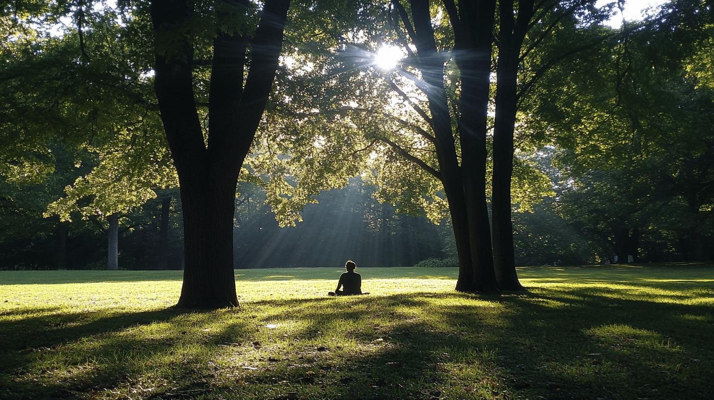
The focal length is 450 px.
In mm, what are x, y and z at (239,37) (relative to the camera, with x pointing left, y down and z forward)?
(2538, -3513, 9703)

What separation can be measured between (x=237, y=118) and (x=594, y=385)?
7809 mm

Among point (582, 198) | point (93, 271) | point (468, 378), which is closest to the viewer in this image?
point (468, 378)

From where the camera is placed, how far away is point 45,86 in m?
10.2

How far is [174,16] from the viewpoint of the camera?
8.68m

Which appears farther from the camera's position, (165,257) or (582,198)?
(165,257)

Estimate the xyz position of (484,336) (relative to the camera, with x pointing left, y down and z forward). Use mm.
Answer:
(-1647, 1754, 5789)

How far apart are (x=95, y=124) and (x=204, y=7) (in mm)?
4359

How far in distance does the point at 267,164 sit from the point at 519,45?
29.1ft

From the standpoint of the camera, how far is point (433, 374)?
411 cm

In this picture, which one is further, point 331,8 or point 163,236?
point 163,236

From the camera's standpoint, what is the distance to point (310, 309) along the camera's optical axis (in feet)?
28.4

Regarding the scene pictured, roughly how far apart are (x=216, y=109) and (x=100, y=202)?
8.65 m

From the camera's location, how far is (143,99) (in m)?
10.7

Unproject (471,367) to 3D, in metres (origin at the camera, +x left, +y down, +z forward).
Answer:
(-1.10, 1.61, 4.31)

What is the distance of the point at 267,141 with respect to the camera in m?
14.1

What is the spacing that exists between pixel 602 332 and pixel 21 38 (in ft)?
57.4

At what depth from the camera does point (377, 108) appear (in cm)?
1556

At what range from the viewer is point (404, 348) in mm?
5082

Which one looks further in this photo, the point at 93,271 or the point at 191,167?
the point at 93,271

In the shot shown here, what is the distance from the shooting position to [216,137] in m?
9.37

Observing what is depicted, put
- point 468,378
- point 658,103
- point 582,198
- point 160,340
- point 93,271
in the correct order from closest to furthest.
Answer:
point 468,378 → point 160,340 → point 658,103 → point 93,271 → point 582,198

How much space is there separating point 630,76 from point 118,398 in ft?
53.7
